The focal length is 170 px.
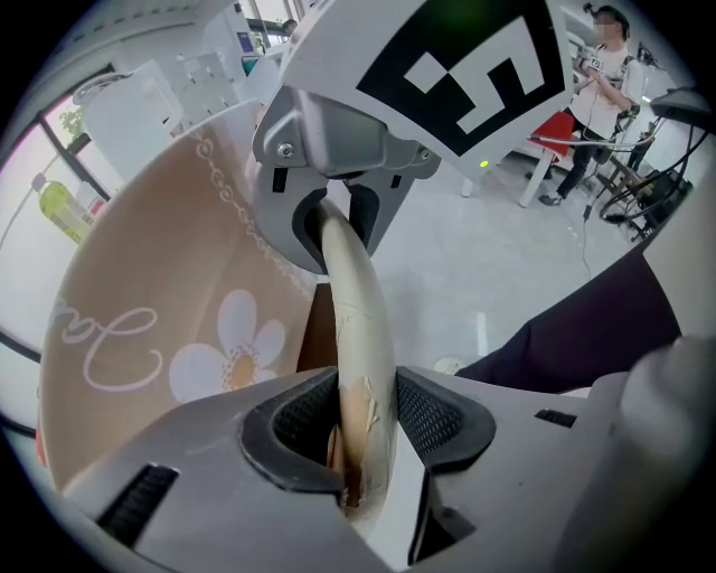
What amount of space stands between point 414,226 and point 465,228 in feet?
1.052

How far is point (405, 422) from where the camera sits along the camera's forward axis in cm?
8.7

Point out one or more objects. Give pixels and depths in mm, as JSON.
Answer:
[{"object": "rail", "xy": [356, 326], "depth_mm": 103}]

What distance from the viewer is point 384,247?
946 mm

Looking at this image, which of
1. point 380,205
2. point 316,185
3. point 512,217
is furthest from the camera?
point 512,217

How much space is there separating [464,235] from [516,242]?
1.164 ft

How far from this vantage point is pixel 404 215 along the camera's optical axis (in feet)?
3.360

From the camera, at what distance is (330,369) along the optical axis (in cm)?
10.2

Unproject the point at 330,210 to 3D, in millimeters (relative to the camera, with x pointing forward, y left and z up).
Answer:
(142, 27, 67)

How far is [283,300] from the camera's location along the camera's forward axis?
259mm

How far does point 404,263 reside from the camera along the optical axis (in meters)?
0.883

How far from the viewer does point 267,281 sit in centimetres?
21.8

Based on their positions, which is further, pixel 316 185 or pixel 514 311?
pixel 514 311

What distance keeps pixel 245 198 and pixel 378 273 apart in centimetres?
76.1

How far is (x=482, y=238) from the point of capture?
86.1 centimetres

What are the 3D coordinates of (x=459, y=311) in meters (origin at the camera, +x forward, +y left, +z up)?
(0.733, -0.465, -0.119)

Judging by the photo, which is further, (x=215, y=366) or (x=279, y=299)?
(x=279, y=299)

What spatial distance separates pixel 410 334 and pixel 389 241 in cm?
53.5
